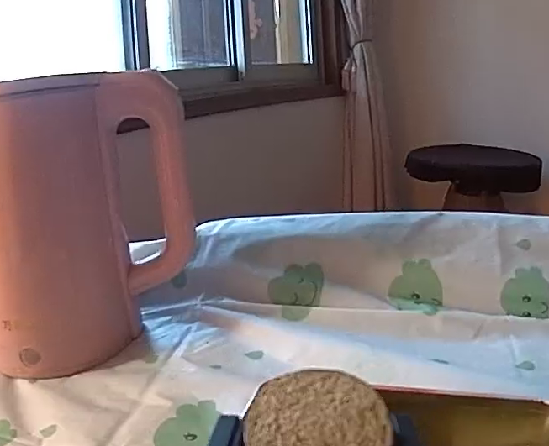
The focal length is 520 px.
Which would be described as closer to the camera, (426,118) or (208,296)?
(208,296)

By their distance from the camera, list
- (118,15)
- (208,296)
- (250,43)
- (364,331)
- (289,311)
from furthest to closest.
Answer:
(250,43), (118,15), (208,296), (289,311), (364,331)

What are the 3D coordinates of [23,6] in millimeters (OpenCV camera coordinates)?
(-632, -566, 1111)

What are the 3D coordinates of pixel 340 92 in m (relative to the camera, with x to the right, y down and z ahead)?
(0.301, -0.616, 2.348)

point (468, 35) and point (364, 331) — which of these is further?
point (468, 35)

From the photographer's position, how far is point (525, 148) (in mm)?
2300

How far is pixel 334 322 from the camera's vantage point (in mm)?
378

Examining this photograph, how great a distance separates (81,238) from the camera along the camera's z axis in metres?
0.35

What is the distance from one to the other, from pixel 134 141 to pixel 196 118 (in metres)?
0.27

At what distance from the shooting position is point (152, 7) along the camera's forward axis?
1504mm

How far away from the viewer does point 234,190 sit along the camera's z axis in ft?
5.76

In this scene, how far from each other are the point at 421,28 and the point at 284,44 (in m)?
0.74

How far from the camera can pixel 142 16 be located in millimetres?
1406

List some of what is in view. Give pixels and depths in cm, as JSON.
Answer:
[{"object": "stool", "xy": [474, 170], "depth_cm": 195.6}, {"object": "round tan rough-skinned fruit", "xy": [317, 433], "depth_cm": 9.9}, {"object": "pink kettle", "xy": [60, 228], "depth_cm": 33.9}]

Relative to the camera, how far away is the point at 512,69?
7.359ft

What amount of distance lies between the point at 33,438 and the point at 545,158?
2.52 m

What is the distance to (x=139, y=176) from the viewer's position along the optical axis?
4.557 ft

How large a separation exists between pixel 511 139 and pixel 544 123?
0.19m
